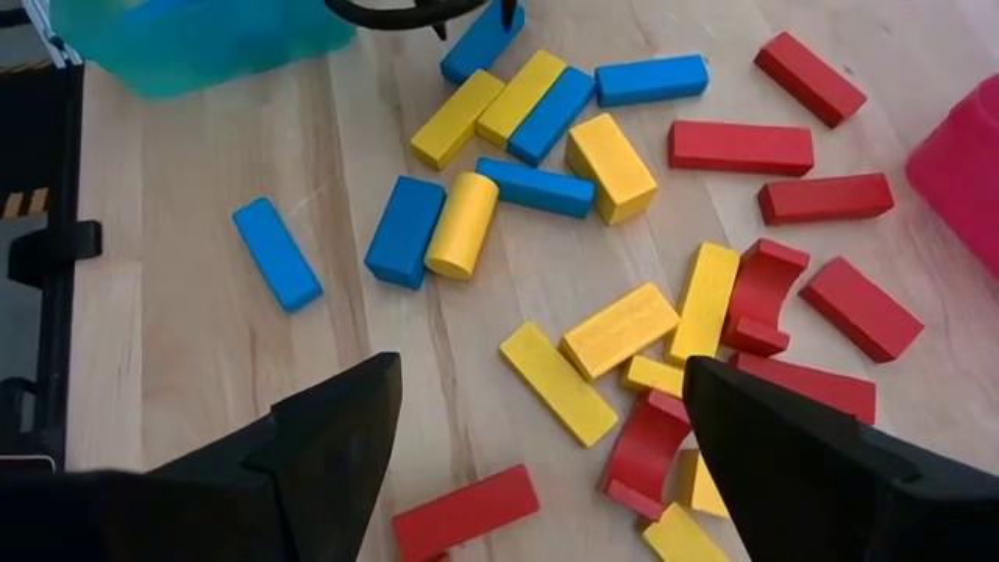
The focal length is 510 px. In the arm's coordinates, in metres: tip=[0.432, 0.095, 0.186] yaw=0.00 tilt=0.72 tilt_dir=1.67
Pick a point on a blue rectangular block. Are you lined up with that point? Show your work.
Blue rectangular block: pixel (542, 189)
Spot straight below the gripper: (549, 432)
Offset right in the picture ~ 0.000 m
Offset up in the picture ~ 0.143 m
Picture right, in the arm's axes = (cos(yaw), sin(yaw)) = (cos(0.00), sin(0.00)) = (1.000, 0.000)
Picture up, in the arm's axes = (-sin(yaw), cos(yaw)) = (0.000, 1.000)
Move = offset right * picture right + offset up * picture up = 0.000 * (1.000, 0.000) + 0.143 * (0.000, 1.000) = (0.000, 0.143) m
Target = tip + move = (0.432, 0.095) + (0.000, 0.143) = (0.432, 0.238) m
Length of the move = sqrt(0.000**2 + 0.143**2) = 0.143 m
Lined up (within 0.02 m)? 0.143 >= 0.02, so no
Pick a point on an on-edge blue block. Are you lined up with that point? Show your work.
On-edge blue block: pixel (657, 78)
Spot straight below the gripper: (549, 432)
Offset right in the picture ~ 0.083 m
Offset up in the picture ~ 0.235 m
Picture right, in the arm's axes = (cos(yaw), sin(yaw)) = (cos(0.00), sin(0.00)) = (1.000, 0.000)
Picture up, in the arm's axes = (-sin(yaw), cos(yaw)) = (0.000, 1.000)
Move = offset right * picture right + offset up * picture up = 0.083 * (1.000, 0.000) + 0.235 * (0.000, 1.000) = (0.083, 0.235) m
Target = tip + move = (0.432, 0.095) + (0.083, 0.235) = (0.515, 0.330) m
Length of the move = sqrt(0.083**2 + 0.235**2) = 0.249 m
Lined up (within 0.02 m)? 0.249 >= 0.02, so no
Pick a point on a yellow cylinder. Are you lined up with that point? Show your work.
Yellow cylinder: pixel (470, 205)
Spot straight below the gripper: (549, 432)
Offset right in the picture ~ -0.043 m
Offset up in the picture ~ 0.131 m
Picture right, in the arm's axes = (cos(yaw), sin(yaw)) = (cos(0.00), sin(0.00)) = (1.000, 0.000)
Picture up, in the arm's axes = (-sin(yaw), cos(yaw)) = (0.000, 1.000)
Move = offset right * picture right + offset up * picture up = -0.043 * (1.000, 0.000) + 0.131 * (0.000, 1.000) = (-0.043, 0.131) m
Target = tip + move = (0.432, 0.095) + (-0.043, 0.131) = (0.389, 0.226) m
Length of the move = sqrt((-0.043)**2 + 0.131**2) = 0.138 m
Lined up (within 0.02 m)? 0.138 >= 0.02, so no
